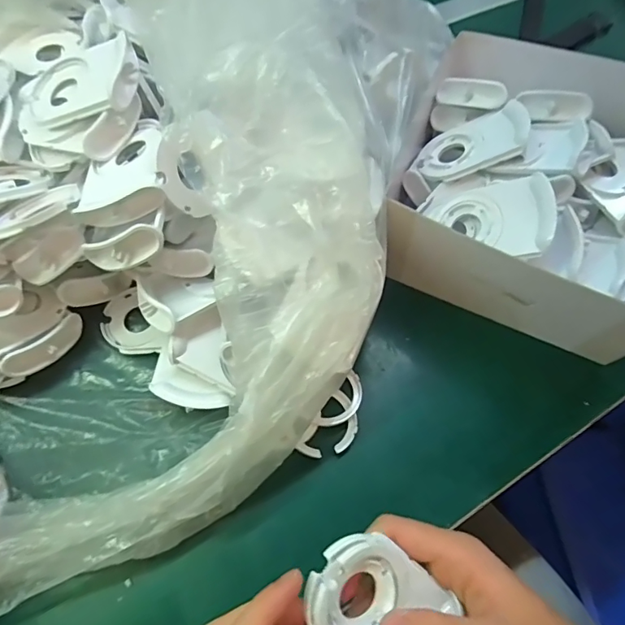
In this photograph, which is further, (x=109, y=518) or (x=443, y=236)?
(x=443, y=236)

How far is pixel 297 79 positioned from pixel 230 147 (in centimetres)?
5.5

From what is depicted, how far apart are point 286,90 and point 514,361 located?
10.29 inches

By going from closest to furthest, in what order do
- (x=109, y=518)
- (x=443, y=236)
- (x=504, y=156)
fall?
(x=109, y=518), (x=443, y=236), (x=504, y=156)

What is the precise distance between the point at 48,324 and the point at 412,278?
26.6cm

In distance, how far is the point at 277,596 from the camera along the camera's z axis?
19.8 centimetres

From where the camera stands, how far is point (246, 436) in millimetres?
256

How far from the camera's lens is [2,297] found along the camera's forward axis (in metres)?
0.299

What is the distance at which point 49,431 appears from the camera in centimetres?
32.8

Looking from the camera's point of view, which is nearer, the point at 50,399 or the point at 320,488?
the point at 320,488

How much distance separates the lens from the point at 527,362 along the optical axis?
364 millimetres

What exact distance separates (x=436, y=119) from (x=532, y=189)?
0.414ft

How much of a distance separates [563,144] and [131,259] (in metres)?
0.319

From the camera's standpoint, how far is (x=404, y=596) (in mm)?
226

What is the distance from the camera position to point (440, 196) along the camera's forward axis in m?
0.354

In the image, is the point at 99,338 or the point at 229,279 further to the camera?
the point at 99,338

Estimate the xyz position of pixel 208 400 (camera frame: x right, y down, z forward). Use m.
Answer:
(-0.069, 0.058, 0.317)

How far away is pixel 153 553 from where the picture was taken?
0.279 m

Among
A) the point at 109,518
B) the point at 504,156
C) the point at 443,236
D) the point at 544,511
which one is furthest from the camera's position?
the point at 544,511

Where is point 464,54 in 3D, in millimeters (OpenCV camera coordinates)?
(133, -225, 401)

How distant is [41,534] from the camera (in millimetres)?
269

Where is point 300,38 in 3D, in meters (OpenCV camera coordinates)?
(-0.007, -0.158, 0.270)

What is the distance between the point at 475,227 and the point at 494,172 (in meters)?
0.048
